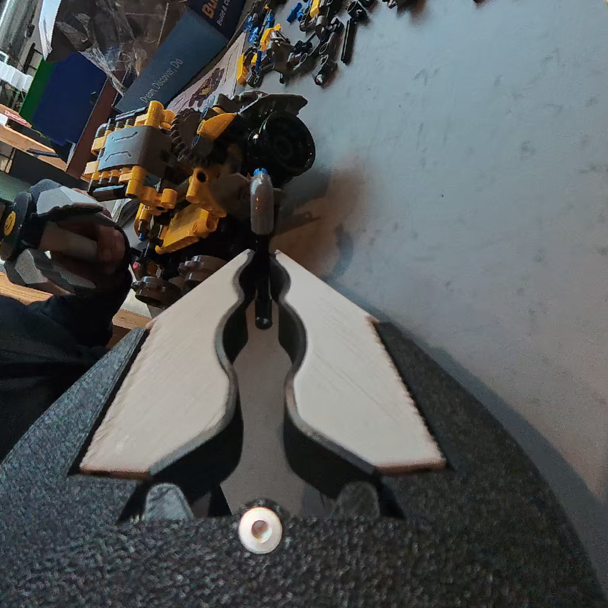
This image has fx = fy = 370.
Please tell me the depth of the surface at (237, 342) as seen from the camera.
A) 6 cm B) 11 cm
B
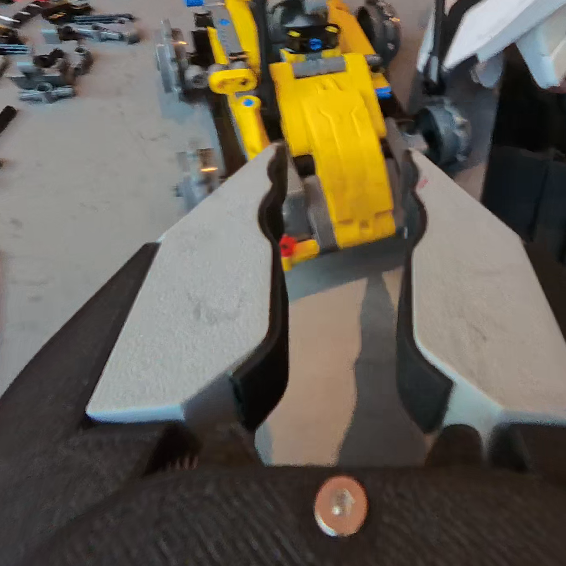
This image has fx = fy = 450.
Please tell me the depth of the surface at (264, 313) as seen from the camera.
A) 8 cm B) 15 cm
A
